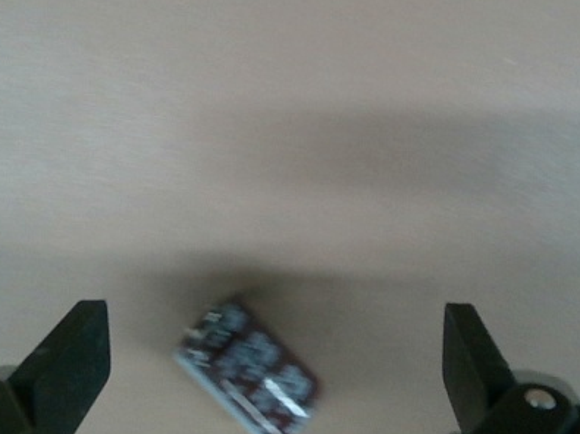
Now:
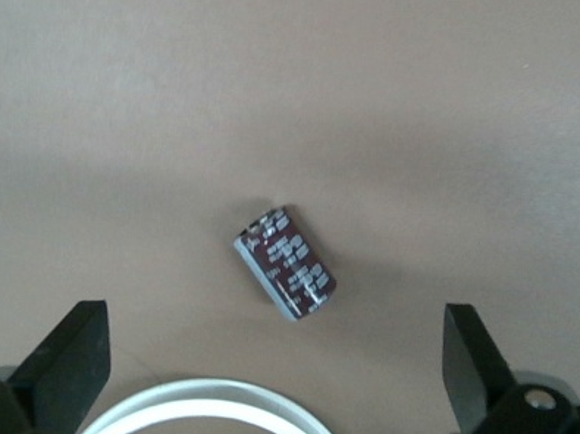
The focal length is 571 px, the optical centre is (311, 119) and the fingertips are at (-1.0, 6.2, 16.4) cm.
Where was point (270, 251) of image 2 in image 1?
[228, 364]
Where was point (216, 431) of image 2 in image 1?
out of view
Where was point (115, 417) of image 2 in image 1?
out of view
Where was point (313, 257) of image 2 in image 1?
[286, 357]
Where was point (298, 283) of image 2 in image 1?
[271, 399]
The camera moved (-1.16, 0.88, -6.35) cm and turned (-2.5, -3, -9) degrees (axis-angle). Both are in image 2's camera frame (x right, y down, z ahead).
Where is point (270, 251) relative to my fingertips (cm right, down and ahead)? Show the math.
In image 1: (228, 364)
Lens distortion: small
With the camera's turn undone = (228, 364) rotated by (2.5, 3, 9) degrees = (225, 320)
Disparity in y = 320 − 251 = 69 px
Pixels from centre = 320 − 119 = 201 px
Depth = (focal length × move down − pixels from centre × move ahead) / disparity = (571 × 0.88 − 201 × (-6.35)) / 69 = (502.48 − (-1276.35)) / 69 = 1778.83 / 69 = 25.8 cm
Right of the camera = (x − centre x) × depth / focal length = (270 − 311) × 25.8 / 571 = -1.9 cm
Down from the camera = (y − centre y) × depth / focal length = (251 − 119) × 25.8 / 571 = 6.0 cm
From the fingertips = (right, down, depth) − fingertips = (-1.9, 6.0, 25.8) − (-1.0, 6.2, 16.4) = (-0.9, -0.2, 9.4) cm
Between the fingers? no
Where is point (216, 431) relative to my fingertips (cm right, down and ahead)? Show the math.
In image 1: out of view, so can't triangulate
Depth ≈ 28.5 cm
Right of the camera ≈ -4.8 cm
Down from the camera ≈ 15.8 cm
From the fingertips = (right, down, depth) − fingertips = (-4.8, 15.8, 28.5) − (-1.0, 6.2, 16.4) = (-3.8, 9.6, 12.1) cm
Between the fingers? no
